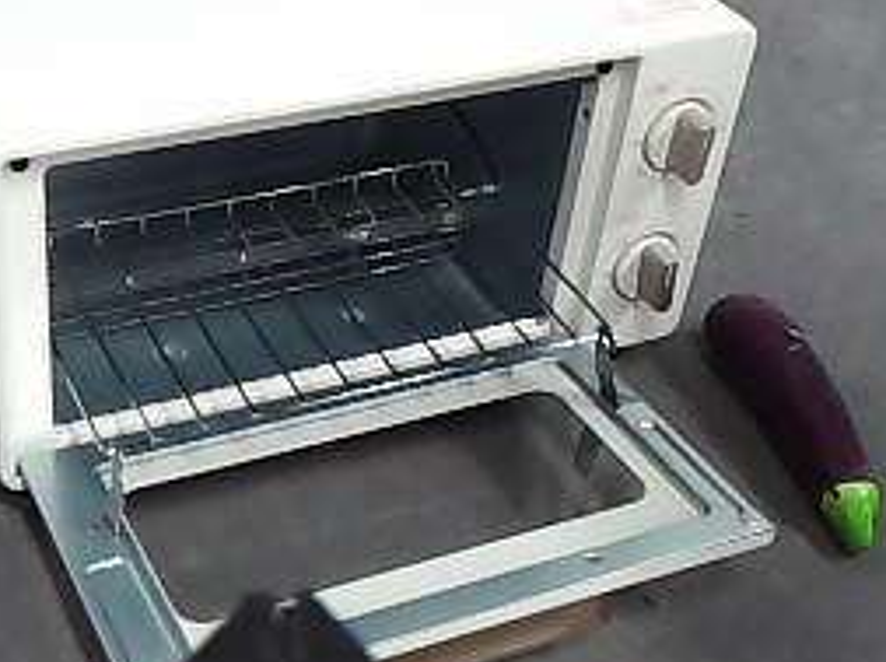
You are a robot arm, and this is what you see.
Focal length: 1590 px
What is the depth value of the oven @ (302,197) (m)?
Maybe 0.857 m.

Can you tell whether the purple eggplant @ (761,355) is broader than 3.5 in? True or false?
false

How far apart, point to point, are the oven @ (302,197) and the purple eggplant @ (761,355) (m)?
~0.251 m

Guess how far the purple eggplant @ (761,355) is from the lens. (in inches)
The camera is 31.5 in from the purple eggplant @ (761,355).

